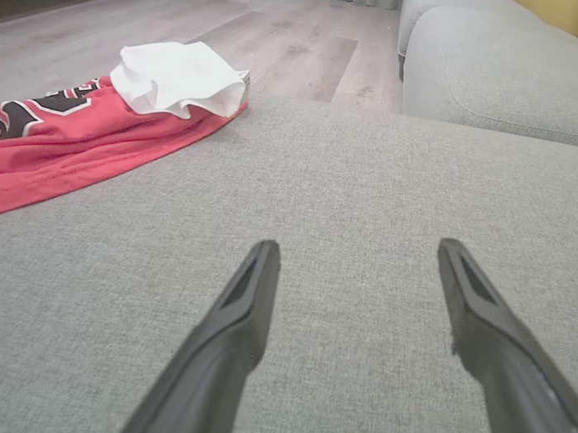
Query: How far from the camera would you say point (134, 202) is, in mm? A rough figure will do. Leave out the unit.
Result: 274
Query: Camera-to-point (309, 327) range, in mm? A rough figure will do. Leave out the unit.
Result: 198
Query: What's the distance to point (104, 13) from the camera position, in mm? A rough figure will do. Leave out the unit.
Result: 2208
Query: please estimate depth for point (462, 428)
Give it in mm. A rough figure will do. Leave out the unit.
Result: 160
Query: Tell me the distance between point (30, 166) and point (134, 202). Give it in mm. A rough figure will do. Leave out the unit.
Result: 81
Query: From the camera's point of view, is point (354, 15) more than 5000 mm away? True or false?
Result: False
